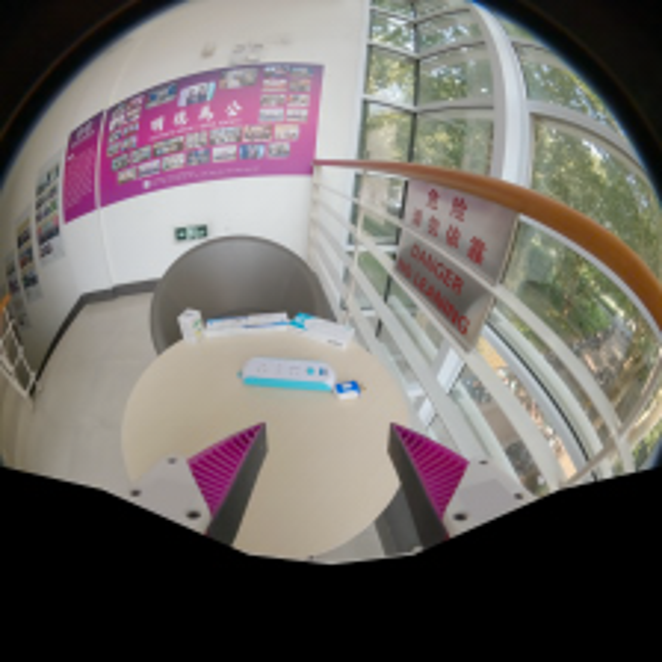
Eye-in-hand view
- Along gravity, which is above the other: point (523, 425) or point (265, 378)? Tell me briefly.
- Point (523, 425) is higher.
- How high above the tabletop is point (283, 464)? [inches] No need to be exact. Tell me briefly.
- Its height is 0 in.
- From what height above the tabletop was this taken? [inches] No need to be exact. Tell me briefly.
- The camera is at 16 in.
